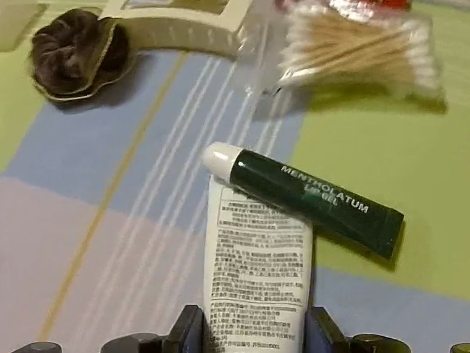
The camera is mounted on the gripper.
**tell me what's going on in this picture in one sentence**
a dark green lip gel tube rests across the end of a white item with small printed text near the gripper, on a colorful striped cloth with cotton swabs and a brown scrunchie behind.

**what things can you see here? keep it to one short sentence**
a dark green mentholatum lip gel tube, a white item covered in printed text, a bag of cotton swabs, a dark brown scrunchie and part of a cream plastic item.

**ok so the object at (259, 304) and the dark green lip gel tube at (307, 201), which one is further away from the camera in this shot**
The dark green lip gel tube

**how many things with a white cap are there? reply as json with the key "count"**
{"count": 1}

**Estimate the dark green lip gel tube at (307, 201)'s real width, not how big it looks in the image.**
0.6 inches

